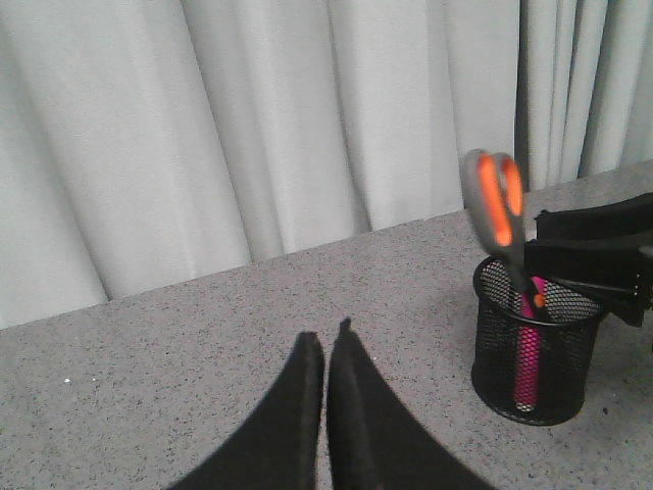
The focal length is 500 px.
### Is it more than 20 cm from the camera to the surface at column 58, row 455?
Yes.

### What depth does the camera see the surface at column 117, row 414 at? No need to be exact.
41 cm.

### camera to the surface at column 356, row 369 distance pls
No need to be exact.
9 cm.

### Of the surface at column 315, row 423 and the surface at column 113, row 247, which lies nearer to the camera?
The surface at column 315, row 423.

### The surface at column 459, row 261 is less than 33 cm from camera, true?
No.

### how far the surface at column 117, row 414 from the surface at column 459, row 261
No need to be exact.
36 cm.

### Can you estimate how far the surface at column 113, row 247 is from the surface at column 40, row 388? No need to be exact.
16 cm.

